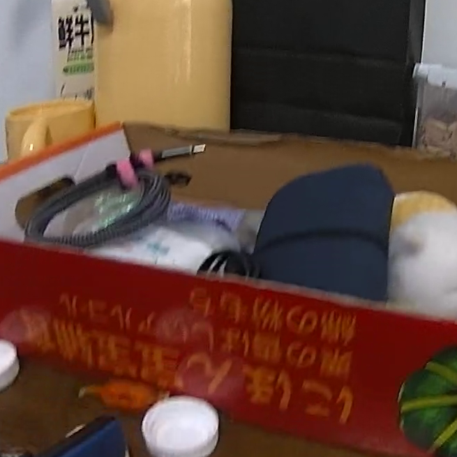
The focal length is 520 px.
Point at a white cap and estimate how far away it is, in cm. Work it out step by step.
Pixel: (180, 427)
Edges: (141, 431), (218, 431)
Span in the image = 218 - 141 = 77 px
Physical span: about 3.0 cm
Distance from the camera = focal length * physical span / span in the image = 520 * 3.0 / 77 = 20.3 cm
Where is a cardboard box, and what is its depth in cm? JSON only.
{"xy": [319, 367], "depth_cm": 18.2}
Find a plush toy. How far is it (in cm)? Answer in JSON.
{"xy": [443, 269], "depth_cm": 22.5}
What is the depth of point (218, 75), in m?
0.463
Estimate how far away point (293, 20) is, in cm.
50.0
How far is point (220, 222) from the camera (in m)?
0.275
